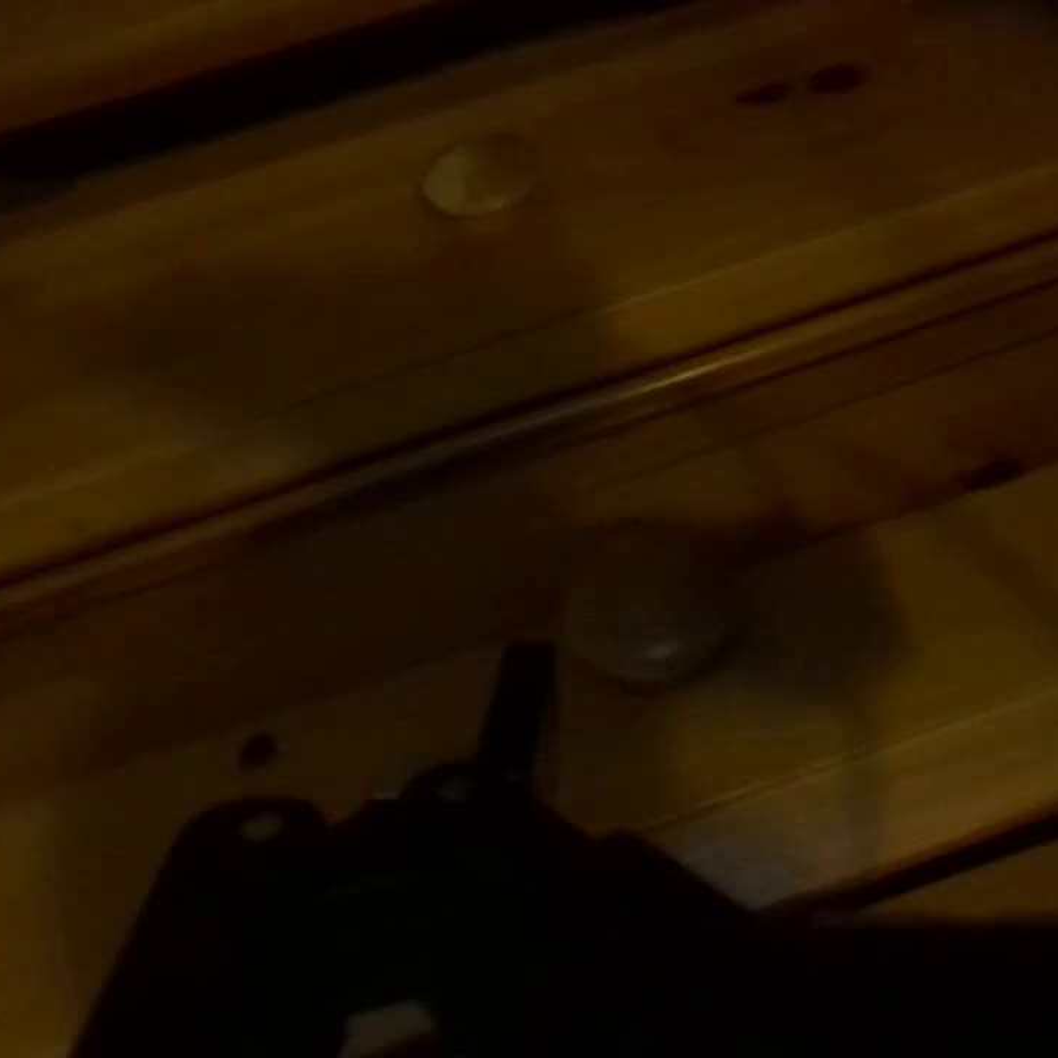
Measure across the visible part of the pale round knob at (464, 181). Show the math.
True span ≈ 4.4 cm
Endpoints: (424, 193), (534, 162)
Apparent span = √((534 − 424)² + (193 − 162)²) = 114 px
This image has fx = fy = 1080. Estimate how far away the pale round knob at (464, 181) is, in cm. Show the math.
Distance = focal length × true span / apparent span = 1080 × 4.4 / 114 = 41.7 cm
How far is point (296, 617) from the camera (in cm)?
30.9
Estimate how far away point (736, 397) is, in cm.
33.2
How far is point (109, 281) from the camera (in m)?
0.42
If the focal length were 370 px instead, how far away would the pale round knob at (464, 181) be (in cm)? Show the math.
Distance = focal length × true span / apparent span = 370 × 4.4 / 114 = 14.3 cm
